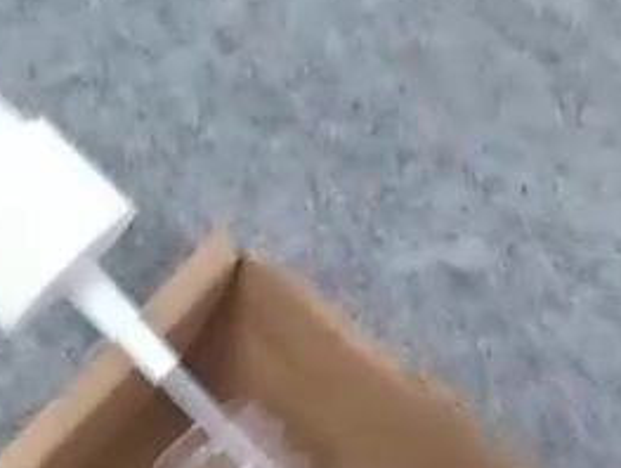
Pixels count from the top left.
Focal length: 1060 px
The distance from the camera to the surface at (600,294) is 32.8 cm.
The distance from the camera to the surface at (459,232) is 32.2 cm.
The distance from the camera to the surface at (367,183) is 32.0 cm.
